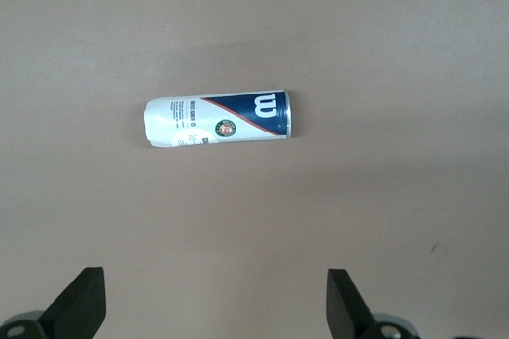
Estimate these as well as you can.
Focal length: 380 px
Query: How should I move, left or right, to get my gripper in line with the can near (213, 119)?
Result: left
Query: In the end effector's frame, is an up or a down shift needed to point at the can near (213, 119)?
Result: up
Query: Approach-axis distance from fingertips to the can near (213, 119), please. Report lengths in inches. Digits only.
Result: 15.2
